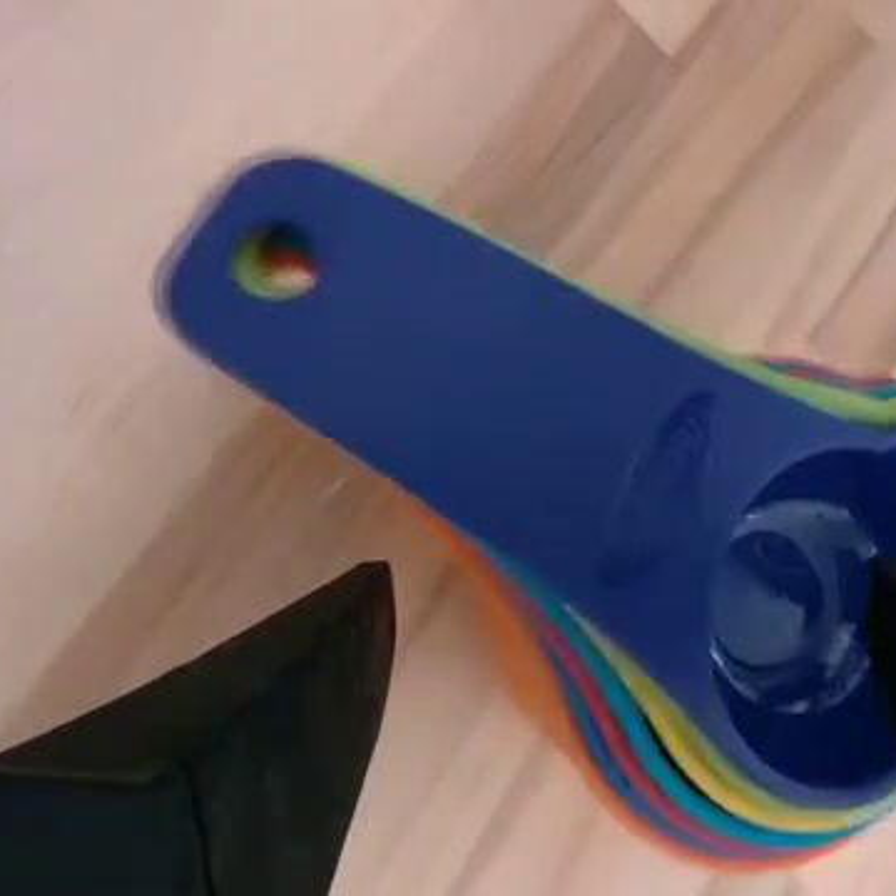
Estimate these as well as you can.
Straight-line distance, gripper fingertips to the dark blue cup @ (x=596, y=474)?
About 19 mm
